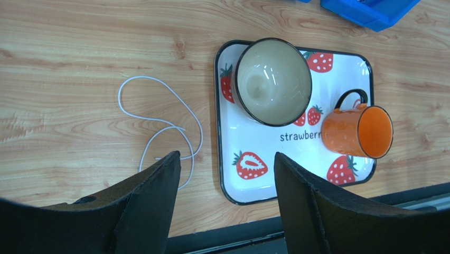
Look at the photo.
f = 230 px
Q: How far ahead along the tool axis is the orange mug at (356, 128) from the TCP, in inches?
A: ~6.1 in
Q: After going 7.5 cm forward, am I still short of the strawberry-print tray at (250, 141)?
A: yes
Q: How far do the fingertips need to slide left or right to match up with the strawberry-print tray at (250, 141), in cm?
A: right 3.7 cm
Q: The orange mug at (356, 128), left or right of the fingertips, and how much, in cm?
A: right 20.6 cm
